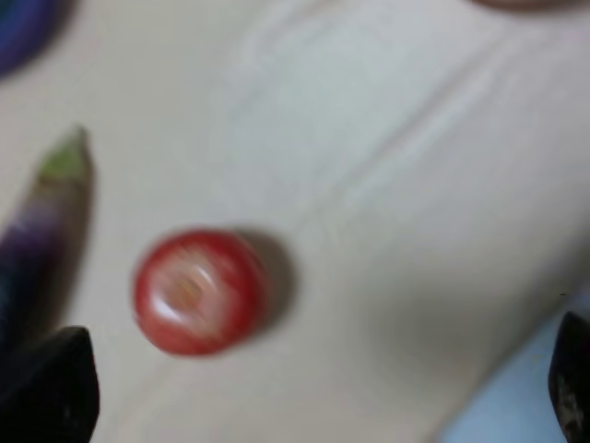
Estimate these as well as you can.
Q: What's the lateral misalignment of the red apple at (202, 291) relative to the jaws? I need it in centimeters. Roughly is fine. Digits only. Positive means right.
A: -5
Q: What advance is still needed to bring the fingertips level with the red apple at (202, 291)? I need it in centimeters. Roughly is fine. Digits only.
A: 15
